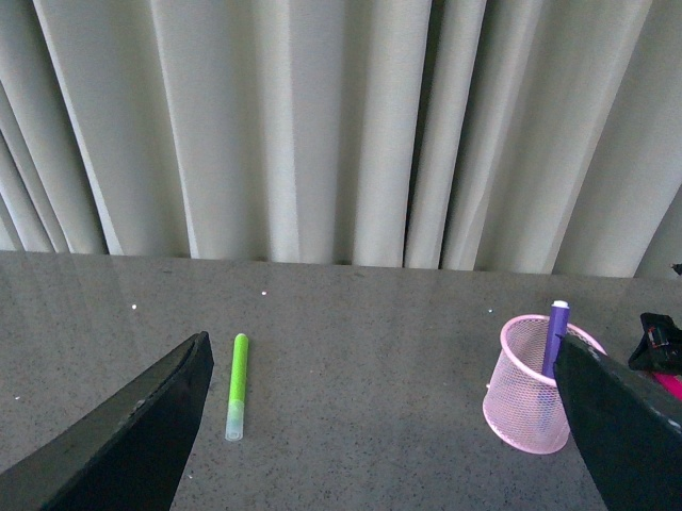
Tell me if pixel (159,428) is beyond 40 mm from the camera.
Yep.

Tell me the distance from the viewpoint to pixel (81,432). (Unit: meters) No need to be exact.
0.07 m.

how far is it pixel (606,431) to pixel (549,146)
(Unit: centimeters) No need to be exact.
58 cm.

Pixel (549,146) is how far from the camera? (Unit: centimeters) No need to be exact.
58 cm.

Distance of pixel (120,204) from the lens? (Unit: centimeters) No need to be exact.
61 cm.

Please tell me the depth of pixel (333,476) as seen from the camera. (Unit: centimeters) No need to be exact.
36 cm.

